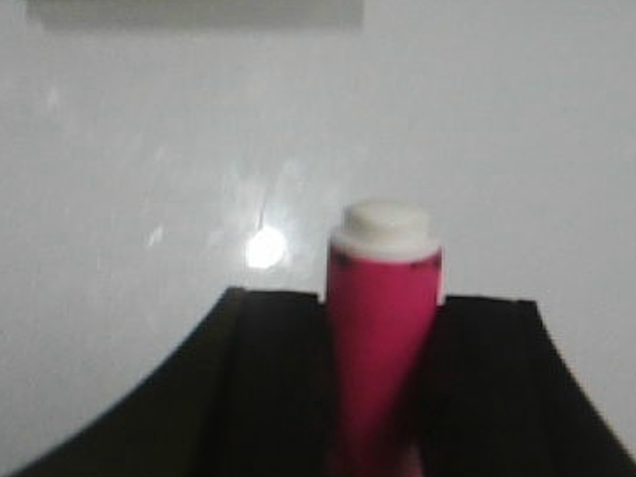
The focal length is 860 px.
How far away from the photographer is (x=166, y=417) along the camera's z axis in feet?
0.284

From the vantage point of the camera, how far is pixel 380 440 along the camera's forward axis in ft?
0.376

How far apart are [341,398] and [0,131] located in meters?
0.308

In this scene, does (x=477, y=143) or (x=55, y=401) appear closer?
(x=55, y=401)

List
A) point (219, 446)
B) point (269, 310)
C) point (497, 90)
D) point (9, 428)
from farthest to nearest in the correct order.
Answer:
point (497, 90) → point (9, 428) → point (269, 310) → point (219, 446)

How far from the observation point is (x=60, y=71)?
15.40 inches

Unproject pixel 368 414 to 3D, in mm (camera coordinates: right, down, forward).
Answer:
(7, 22, 113)

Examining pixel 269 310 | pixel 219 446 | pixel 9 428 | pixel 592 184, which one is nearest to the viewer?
pixel 219 446

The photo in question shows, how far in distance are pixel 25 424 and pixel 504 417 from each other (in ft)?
0.876

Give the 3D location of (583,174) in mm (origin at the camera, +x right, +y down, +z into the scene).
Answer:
(109, -26, 348)

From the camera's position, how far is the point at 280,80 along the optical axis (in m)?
0.380

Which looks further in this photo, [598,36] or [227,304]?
[598,36]

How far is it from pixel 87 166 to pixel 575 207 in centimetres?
20.2

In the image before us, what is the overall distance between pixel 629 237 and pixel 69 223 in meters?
0.223

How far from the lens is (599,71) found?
369 mm

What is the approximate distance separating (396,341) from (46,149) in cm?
29.6

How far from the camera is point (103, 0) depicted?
0.407m

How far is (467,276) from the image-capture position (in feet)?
1.095

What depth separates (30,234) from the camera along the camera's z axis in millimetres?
357

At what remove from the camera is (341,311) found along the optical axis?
4.36 inches

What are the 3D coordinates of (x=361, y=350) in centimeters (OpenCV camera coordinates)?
(0.6, 1.4, 11.1)

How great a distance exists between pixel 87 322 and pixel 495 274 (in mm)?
156

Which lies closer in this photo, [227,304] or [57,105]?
[227,304]
